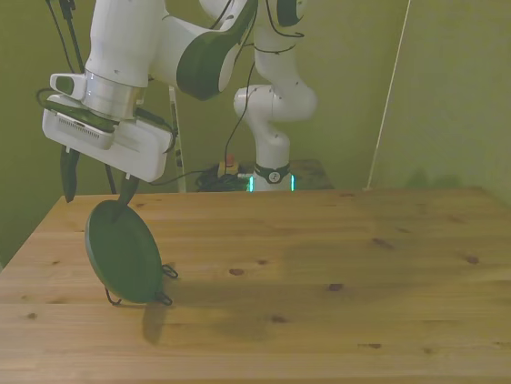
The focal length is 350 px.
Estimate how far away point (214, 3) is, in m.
0.64
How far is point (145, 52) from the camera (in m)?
0.47
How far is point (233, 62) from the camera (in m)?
0.53
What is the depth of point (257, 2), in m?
0.61
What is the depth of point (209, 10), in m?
0.66
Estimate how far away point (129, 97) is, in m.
0.48
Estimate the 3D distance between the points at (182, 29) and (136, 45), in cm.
8.8
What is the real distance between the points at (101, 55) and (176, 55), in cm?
10.5
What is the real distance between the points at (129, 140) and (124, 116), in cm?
3.6
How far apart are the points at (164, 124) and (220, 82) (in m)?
0.11
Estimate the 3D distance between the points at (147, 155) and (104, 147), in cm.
7.2
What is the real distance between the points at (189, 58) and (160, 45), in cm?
5.0
